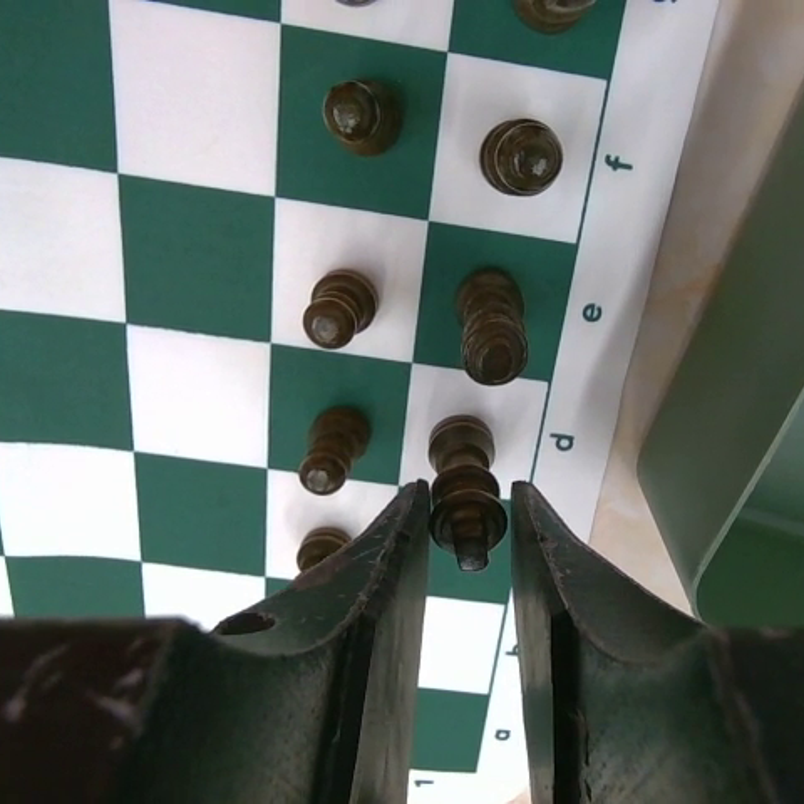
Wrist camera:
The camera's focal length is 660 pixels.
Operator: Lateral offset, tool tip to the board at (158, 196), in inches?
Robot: Left by 2.9 inches.
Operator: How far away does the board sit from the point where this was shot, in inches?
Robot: Around 6.1 inches.
